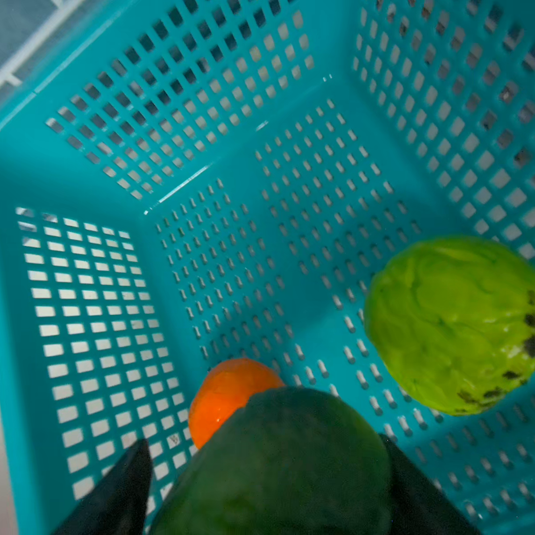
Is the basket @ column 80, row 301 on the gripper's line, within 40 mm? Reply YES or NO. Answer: NO
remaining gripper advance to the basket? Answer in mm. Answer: 94
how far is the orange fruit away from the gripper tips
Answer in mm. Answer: 63
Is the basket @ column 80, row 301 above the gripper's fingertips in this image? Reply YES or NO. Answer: YES
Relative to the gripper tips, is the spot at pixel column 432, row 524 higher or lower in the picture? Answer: lower
